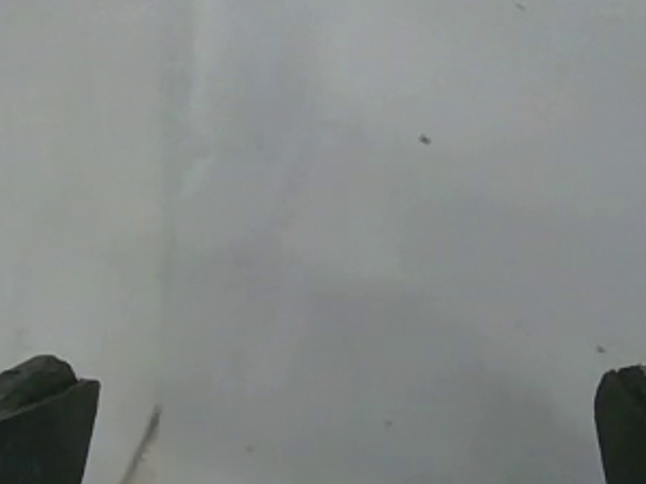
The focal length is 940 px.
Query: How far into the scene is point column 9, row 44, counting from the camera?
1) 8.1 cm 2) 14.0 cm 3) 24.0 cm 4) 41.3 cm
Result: 3)
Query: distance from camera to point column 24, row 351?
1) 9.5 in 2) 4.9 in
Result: 1)
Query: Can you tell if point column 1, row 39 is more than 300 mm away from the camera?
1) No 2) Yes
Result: 1)
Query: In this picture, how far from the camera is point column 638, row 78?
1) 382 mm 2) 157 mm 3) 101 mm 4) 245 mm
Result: 4)
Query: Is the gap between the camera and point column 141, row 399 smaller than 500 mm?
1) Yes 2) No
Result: 1)
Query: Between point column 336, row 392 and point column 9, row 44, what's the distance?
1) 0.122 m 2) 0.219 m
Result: 1)
